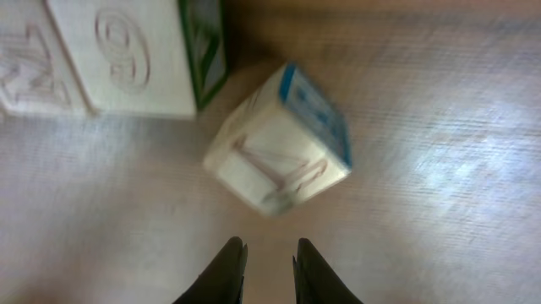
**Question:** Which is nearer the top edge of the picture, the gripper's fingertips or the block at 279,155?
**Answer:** the block at 279,155

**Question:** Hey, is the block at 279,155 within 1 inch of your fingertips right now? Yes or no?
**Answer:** no

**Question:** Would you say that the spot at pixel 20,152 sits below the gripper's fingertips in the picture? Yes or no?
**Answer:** no

